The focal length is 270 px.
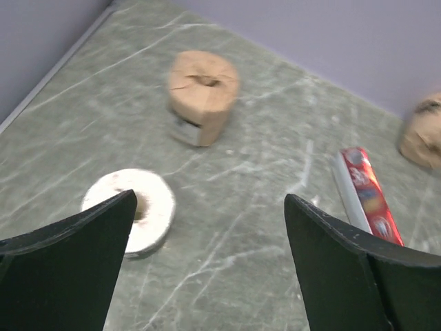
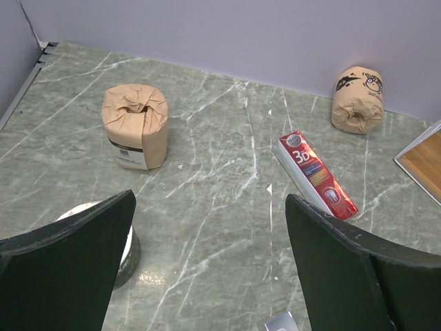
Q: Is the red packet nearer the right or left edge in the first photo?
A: right
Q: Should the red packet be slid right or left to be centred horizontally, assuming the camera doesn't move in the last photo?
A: left
